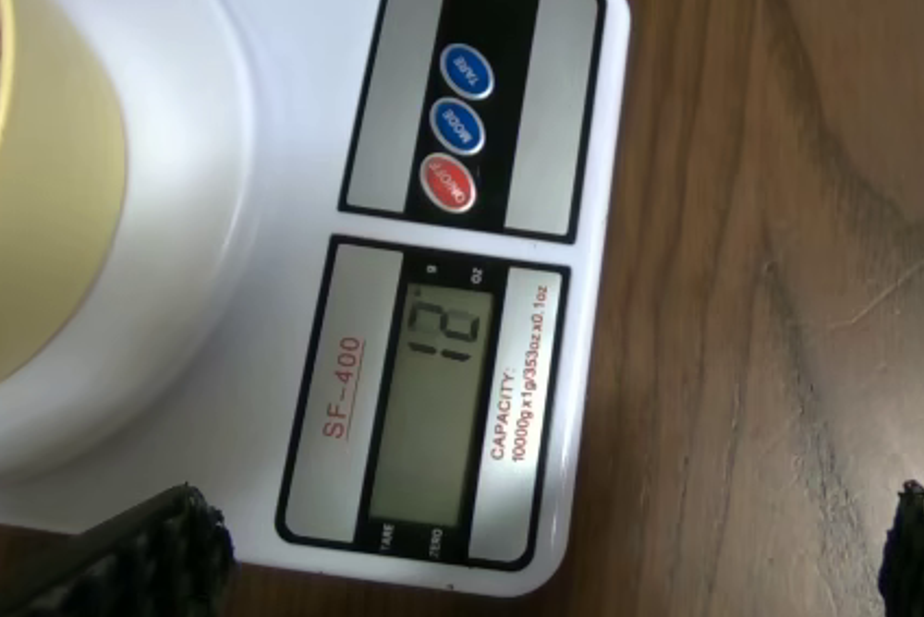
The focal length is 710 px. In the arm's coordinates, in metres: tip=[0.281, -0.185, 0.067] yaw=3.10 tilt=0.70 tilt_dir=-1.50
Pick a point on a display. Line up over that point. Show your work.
Display: pixel (441, 343)
Spot straight below the gripper: (585, 506)
Error right in the image ~ -0.032 m
Error up in the image ~ 0.037 m
Image right, in the arm's axes = (cos(yaw), sin(yaw)) = (cos(3.10), sin(3.10)) = (-0.999, 0.042)
Image up, in the arm's axes = (-sin(yaw), cos(yaw)) = (-0.042, -0.999)
Move = error right * image right + error up * image up = -0.032 * (-0.999, 0.042) + 0.037 * (-0.042, -0.999) = (0.030, -0.038) m
Target = tip + move = (0.281, -0.185) + (0.030, -0.038) = (0.311, -0.223) m
Distance to move = sqrt(0.030**2 + (-0.038)**2) = 0.048 m
Lined up before moving (within 0.02 m)? 0.048 >= 0.02, so no
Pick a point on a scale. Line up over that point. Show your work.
Scale: pixel (321, 345)
Spot straight below the gripper: (585, 506)
Error right in the image ~ -0.058 m
Error up in the image ~ 0.036 m
Image right, in the arm's axes = (cos(yaw), sin(yaw)) = (cos(3.10), sin(3.10)) = (-0.999, 0.042)
Image up, in the arm's axes = (-sin(yaw), cos(yaw)) = (-0.042, -0.999)
Move = error right * image right + error up * image up = -0.058 * (-0.999, 0.042) + 0.036 * (-0.042, -0.999) = (0.056, -0.038) m
Target = tip + move = (0.281, -0.185) + (0.056, -0.038) = (0.337, -0.223) m
Distance to move = sqrt(0.056**2 + (-0.038)**2) = 0.068 m
Lined up before moving (within 0.02 m)? 0.068 >= 0.02, so no
